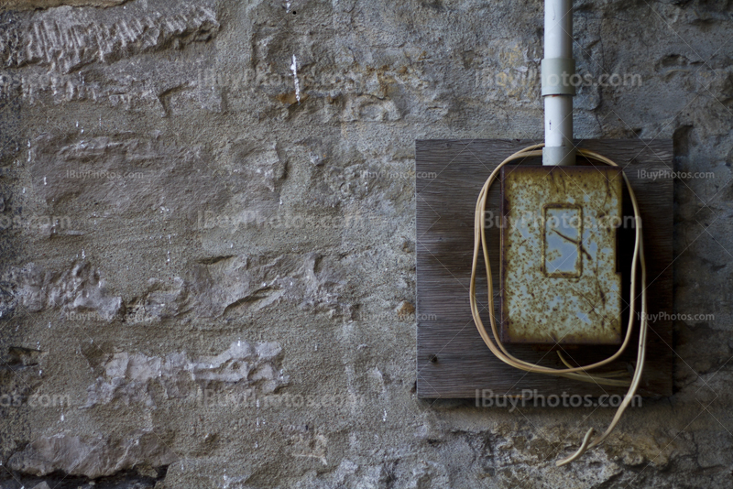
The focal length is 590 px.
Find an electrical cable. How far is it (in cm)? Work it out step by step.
Pixel: (571, 370)
Endpoints: (508, 158), (612, 430)
Span in the image = sqrt((612 - 508)^2 + (430 - 158)^2) = 291 px
Real span: about 34.2 cm
Distance = focal length * real span / span in the image = 590 * 34.2 / 291 = 69.3 cm
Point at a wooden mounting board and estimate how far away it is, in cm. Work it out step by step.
Pixel: (452, 271)
Endpoints: (417, 287), (672, 249)
Span in the image = sqrt((672 - 417)^2 + (287 - 249)^2) = 258 px
Real span: about 31.5 cm
Distance = focal length * real span / span in the image = 590 * 31.5 / 258 = 72.0 cm
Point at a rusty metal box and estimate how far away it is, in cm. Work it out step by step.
Pixel: (561, 255)
Endpoints: (561, 168), (561, 343)
Span in the image = 343 - 168 = 175 px
Real span: about 19.4 cm
Distance = focal length * real span / span in the image = 590 * 19.4 / 175 = 65.4 cm
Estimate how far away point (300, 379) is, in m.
0.736
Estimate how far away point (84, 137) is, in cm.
74.5
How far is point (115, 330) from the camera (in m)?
0.740
